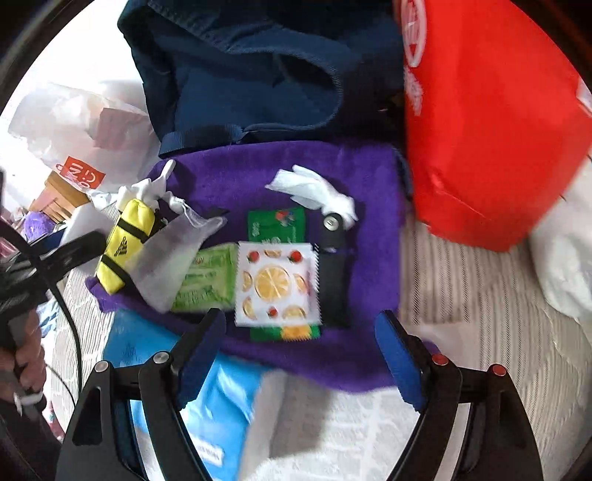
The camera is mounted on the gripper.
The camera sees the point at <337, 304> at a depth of 16.6 cm.
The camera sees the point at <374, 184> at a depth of 19.2 cm.
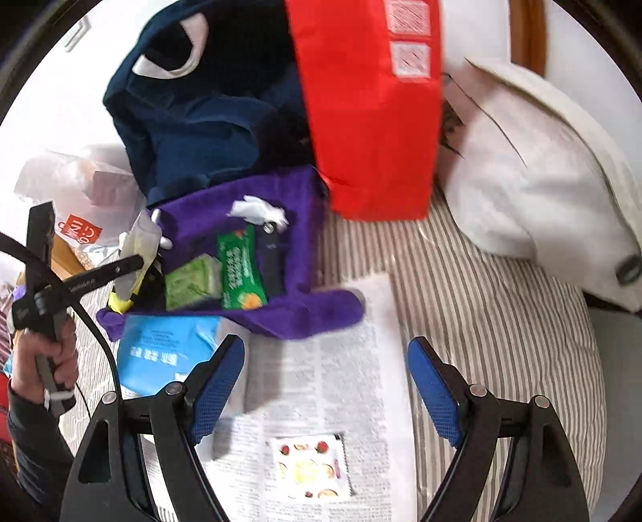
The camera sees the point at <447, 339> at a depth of 19.5 cm.
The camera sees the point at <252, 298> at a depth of 24.9 cm.
